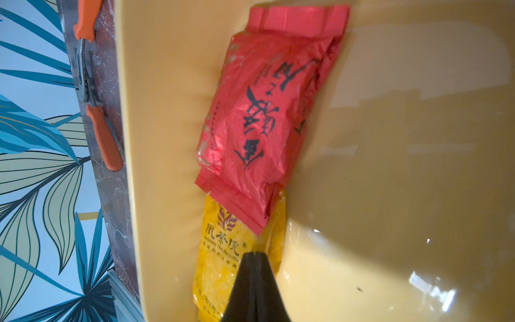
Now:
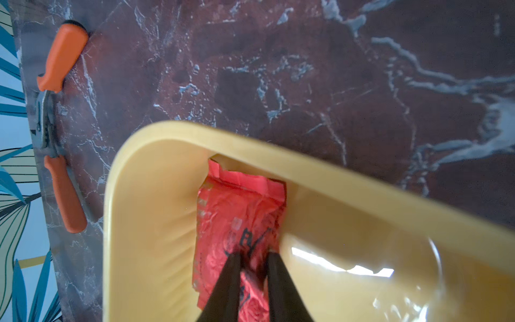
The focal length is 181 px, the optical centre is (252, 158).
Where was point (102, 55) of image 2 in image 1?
out of view
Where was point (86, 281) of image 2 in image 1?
[128, 224]
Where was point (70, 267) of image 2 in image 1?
[115, 215]
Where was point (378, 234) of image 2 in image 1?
[442, 26]
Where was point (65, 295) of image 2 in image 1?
[114, 242]
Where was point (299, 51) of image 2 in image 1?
out of view
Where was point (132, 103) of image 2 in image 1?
hidden
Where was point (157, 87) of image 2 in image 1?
out of view
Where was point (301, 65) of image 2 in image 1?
out of view
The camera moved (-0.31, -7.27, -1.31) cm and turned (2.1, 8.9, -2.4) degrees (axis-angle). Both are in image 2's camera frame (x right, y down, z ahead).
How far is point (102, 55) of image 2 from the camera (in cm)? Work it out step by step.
In image 1: out of view, so can't triangulate
Depth ~ 18.4 cm
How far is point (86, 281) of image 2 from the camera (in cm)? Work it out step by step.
In image 1: (128, 224)
Lens distortion: small, but non-square pixels can throw off triangulation
Depth ~ 28.3 cm
